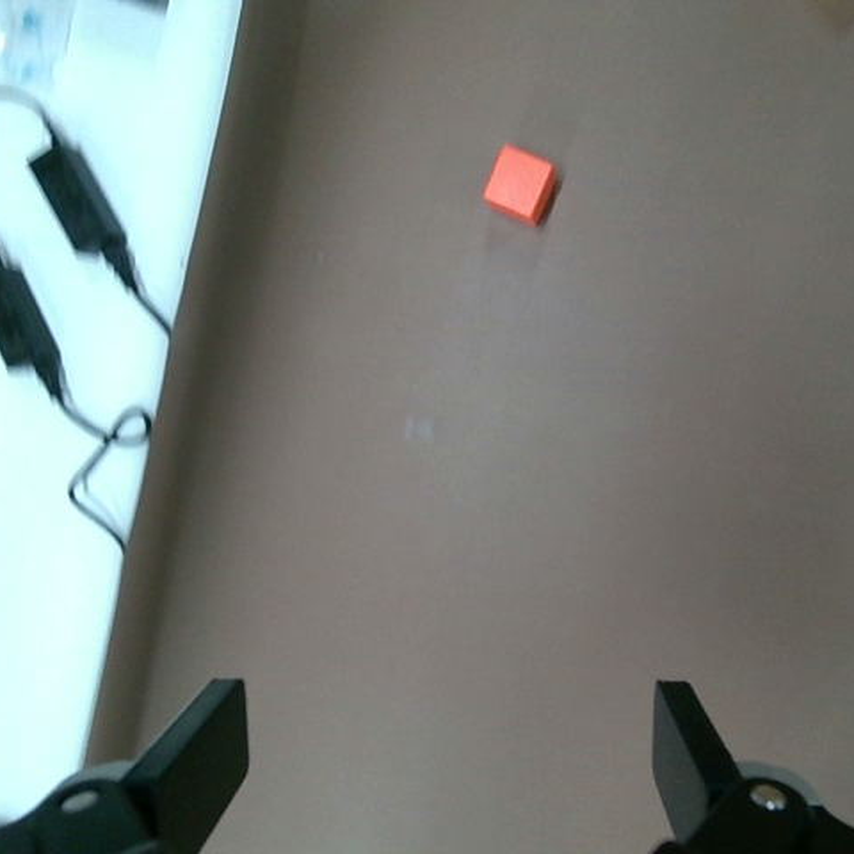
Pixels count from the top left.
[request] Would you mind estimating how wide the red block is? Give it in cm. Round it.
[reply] Approx. 6cm
